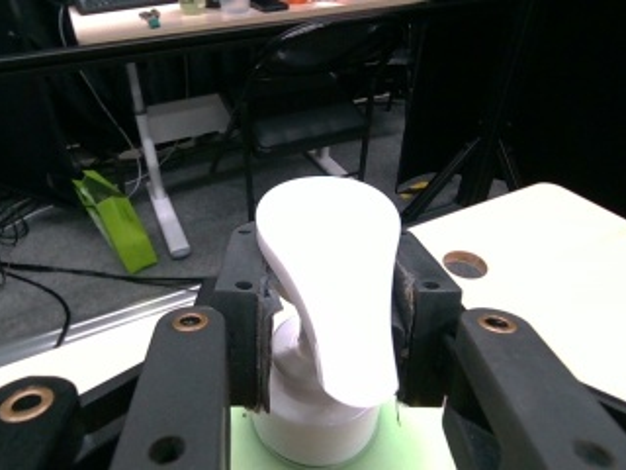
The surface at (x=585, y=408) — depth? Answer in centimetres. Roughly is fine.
6 centimetres

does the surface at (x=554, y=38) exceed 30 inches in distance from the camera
Yes

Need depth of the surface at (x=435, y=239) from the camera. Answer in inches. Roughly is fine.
21 inches

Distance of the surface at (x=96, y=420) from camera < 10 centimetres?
Yes

